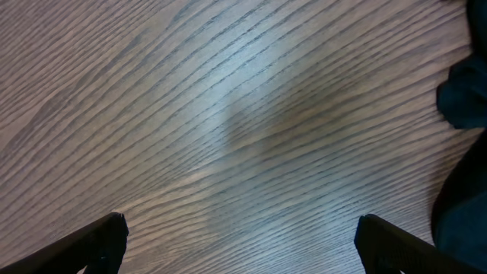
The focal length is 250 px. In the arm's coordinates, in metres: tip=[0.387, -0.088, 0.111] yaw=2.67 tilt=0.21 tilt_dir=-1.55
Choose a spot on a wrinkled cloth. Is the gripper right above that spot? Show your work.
Wrinkled cloth: pixel (462, 91)
Spot straight below the gripper: (256, 143)
Error right in the image ≈ 0.149 m
Error up in the image ≈ 0.047 m
Image right, in the arm's axes = (cos(yaw), sin(yaw)) = (cos(2.67), sin(2.67)) = (-0.891, 0.454)
Image up, in the arm's axes = (-sin(yaw), cos(yaw)) = (-0.454, -0.891)
Move = error right * image right + error up * image up = 0.149 * (-0.891, 0.454) + 0.047 * (-0.454, -0.891) = (-0.154, 0.026) m
New position = tip + move = (0.387, -0.088) + (-0.154, 0.026) = (0.233, -0.062) m
Length of the move = sqrt((-0.154)^2 + 0.026^2) = 0.156 m
Lined up (within 0.02 m)? 0.156 >= 0.02, so no
